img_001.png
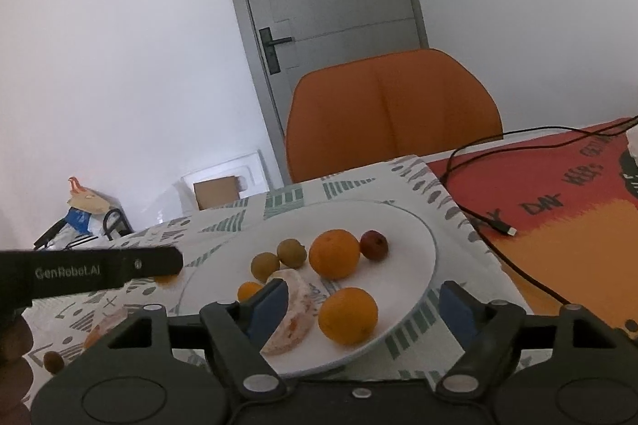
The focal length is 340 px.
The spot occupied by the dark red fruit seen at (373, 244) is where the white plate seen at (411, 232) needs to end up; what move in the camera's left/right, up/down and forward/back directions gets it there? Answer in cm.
3 left, 1 down, 1 forward
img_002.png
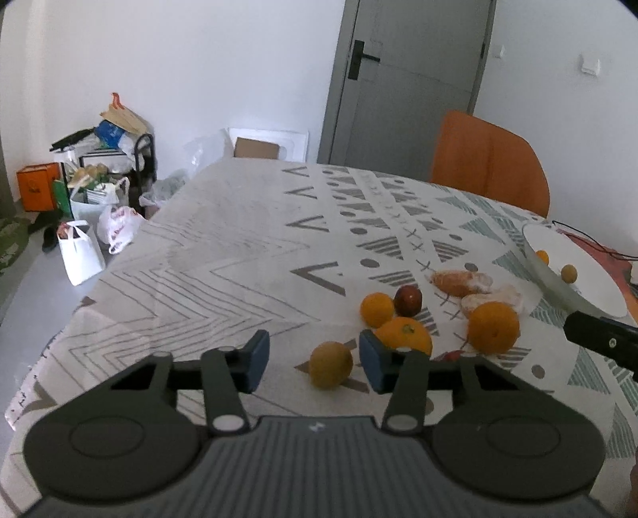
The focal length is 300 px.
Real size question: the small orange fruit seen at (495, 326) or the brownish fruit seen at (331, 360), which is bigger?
small orange fruit
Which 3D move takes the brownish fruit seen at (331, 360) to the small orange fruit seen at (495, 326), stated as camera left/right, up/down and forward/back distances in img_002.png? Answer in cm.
13 right, 1 up, 3 forward
